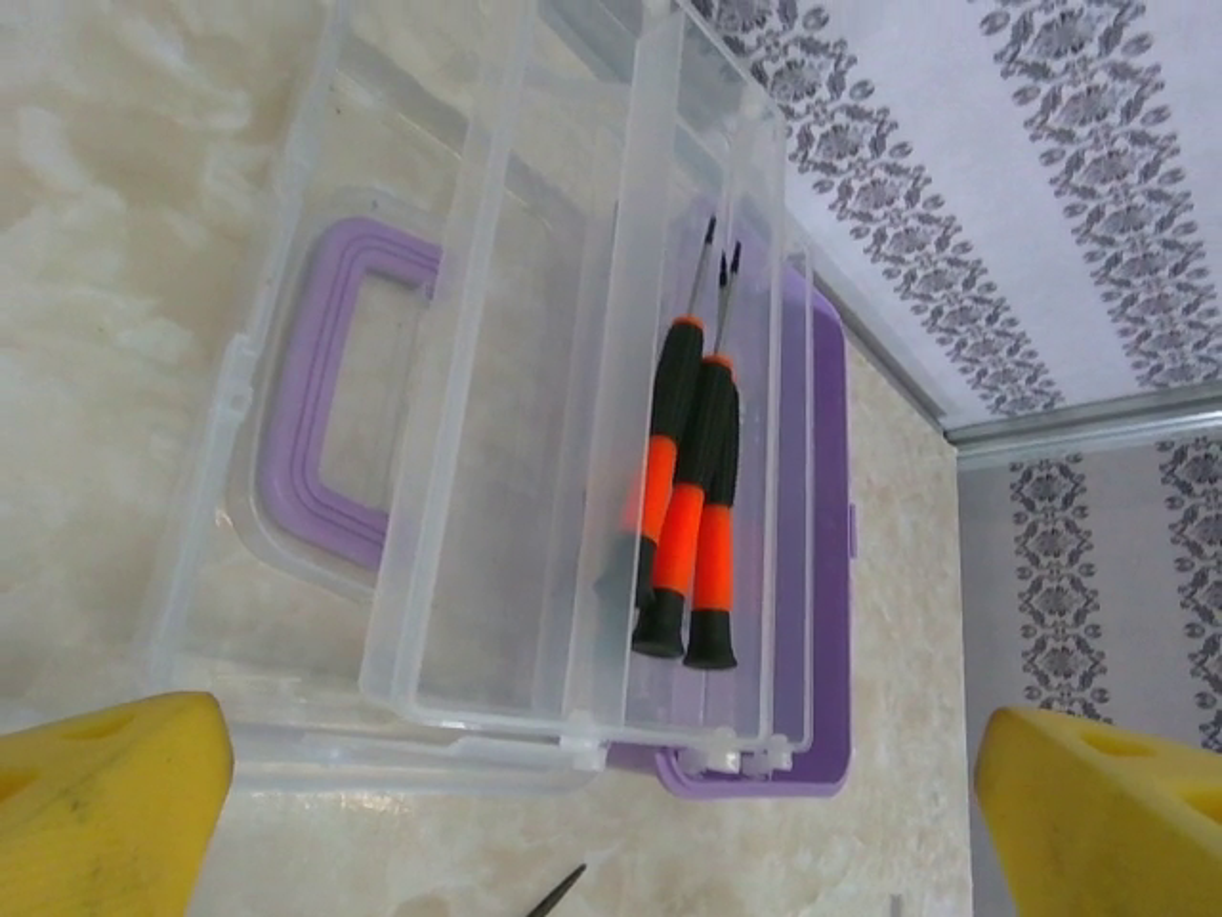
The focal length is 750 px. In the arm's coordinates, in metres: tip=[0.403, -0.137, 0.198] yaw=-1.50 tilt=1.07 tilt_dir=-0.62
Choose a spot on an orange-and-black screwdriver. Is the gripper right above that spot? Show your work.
Orange-and-black screwdriver: at (659, 621)
Going straight down, the gripper lands at: (112, 705)
Offset right in the image ≈ 0.090 m
Offset up in the image ≈ 0.024 m
Image right, in the arm's axes = (cos(yaw), sin(yaw)) = (cos(-1.50), sin(-1.50)) = (0.071, -0.997)
Image up, in the arm's axes = (-sin(yaw), cos(yaw)) = (0.997, 0.071)
Move = offset right · image right + offset up · image up = 0.090 · (0.071, -0.997) + 0.024 · (0.997, 0.071) = (0.030, -0.088) m
Goal = tip + move = (0.403, -0.137) + (0.030, -0.088) = (0.433, -0.225) m
Length of the move = √(0.030² + (-0.088)²) = 0.093 m
Lined up (within 0.02 m)? 0.093 ≥ 0.02, so no
